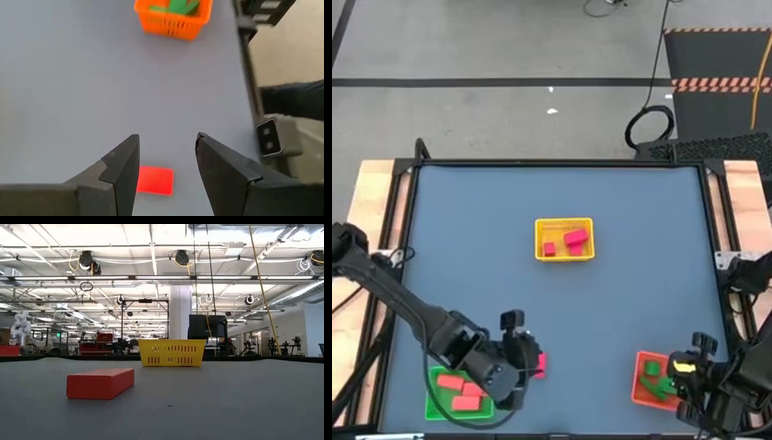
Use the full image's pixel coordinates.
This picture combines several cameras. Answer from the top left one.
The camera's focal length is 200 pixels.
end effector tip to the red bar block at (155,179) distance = 6 in
